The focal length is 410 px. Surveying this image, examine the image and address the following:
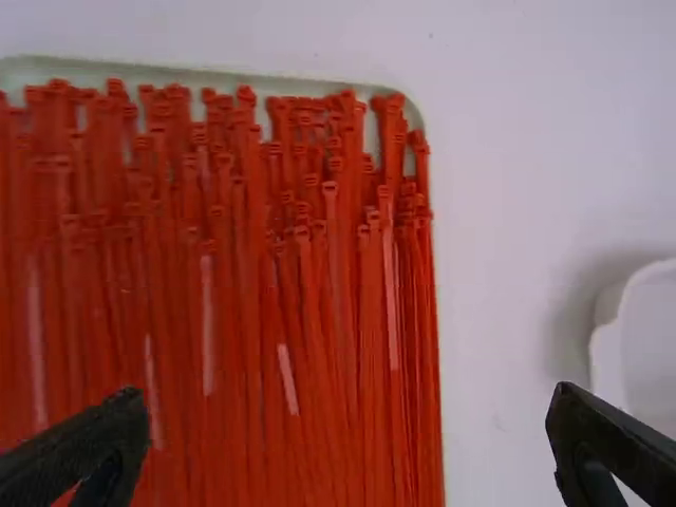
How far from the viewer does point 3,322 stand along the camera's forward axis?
210mm

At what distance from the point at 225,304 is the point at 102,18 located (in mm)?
182

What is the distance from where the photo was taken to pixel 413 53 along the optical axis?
0.975 ft

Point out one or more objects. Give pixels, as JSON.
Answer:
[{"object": "cable ties", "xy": [243, 285]}]

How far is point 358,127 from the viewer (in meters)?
0.26

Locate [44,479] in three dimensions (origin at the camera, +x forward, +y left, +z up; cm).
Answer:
(6.4, 4.7, -3.4)

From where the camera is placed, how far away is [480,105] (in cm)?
31.1

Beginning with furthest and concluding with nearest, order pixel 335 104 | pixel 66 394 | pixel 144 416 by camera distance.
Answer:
pixel 335 104 → pixel 66 394 → pixel 144 416

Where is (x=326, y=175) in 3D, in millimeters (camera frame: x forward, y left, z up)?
(261, 13, 52)

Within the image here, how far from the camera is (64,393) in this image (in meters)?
0.22

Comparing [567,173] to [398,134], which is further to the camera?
[567,173]

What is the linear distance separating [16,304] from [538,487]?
36.5 cm

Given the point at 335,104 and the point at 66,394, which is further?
the point at 335,104

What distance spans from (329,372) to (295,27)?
225mm

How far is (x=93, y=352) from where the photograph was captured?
221 millimetres

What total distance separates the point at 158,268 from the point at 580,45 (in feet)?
1.22

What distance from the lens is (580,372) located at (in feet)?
1.07

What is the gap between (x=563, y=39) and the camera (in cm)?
33.8
